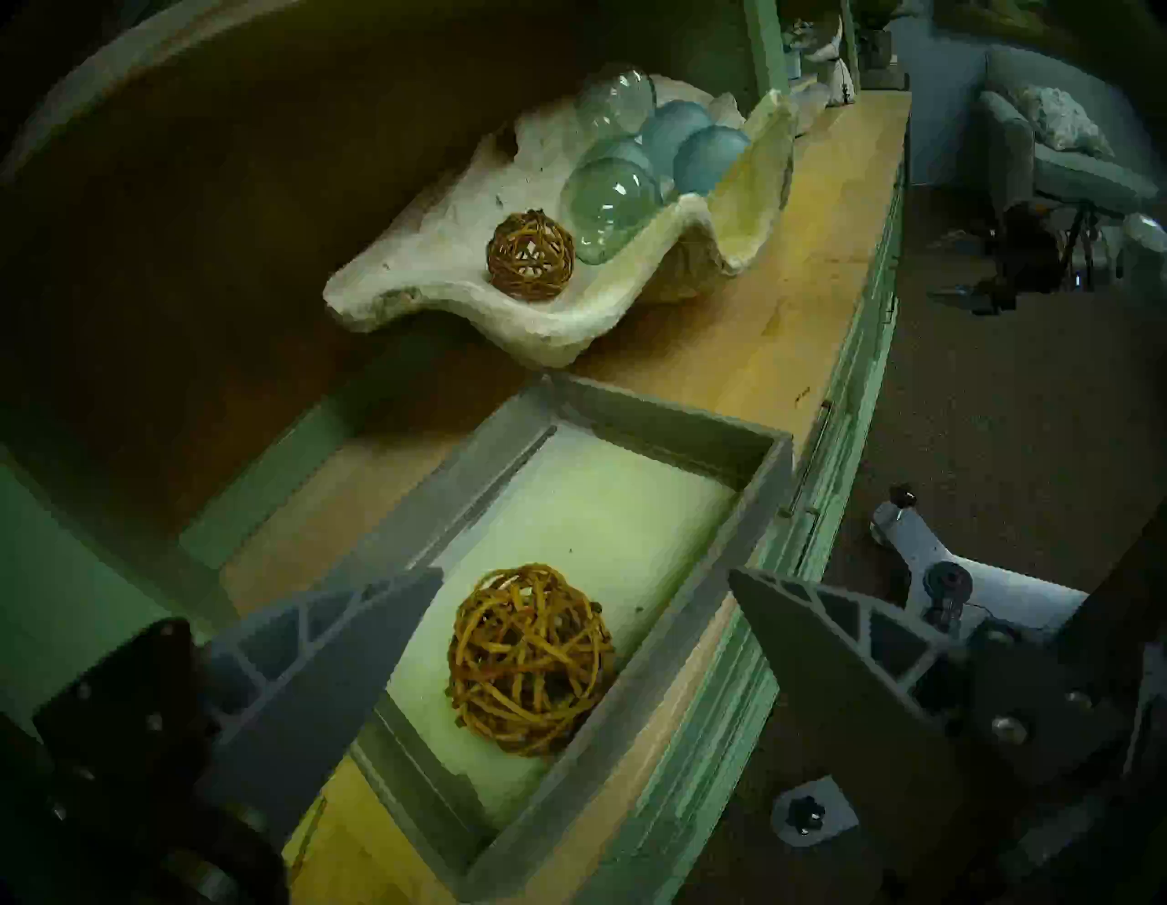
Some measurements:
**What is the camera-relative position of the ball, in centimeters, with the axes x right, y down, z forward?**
(-2.0, 8.6, 17.8)

